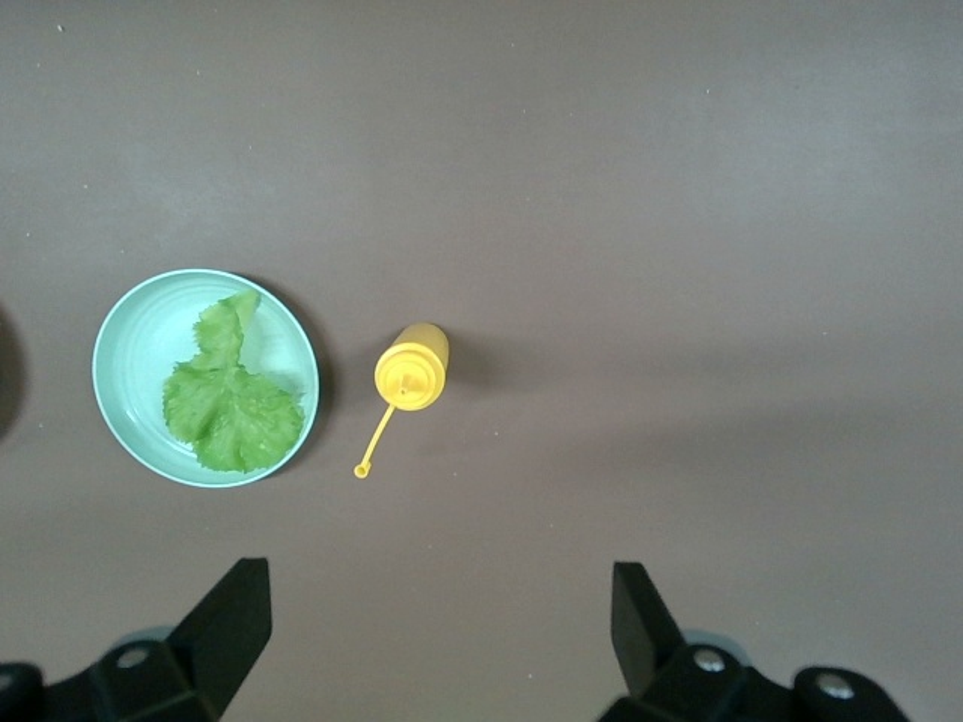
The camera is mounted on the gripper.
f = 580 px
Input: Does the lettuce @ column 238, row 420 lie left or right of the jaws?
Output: left
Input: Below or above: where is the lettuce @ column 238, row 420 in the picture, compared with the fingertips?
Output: above
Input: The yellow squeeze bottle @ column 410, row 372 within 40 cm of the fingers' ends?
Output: yes
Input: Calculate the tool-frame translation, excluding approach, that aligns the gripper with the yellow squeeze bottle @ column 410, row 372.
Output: left: 3.7 cm / up: 2.7 cm
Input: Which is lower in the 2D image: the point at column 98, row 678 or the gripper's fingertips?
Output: the point at column 98, row 678
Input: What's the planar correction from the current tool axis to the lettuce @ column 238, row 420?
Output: left: 21.1 cm / down: 3.5 cm
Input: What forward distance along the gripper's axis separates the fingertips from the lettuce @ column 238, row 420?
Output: 36.6 cm
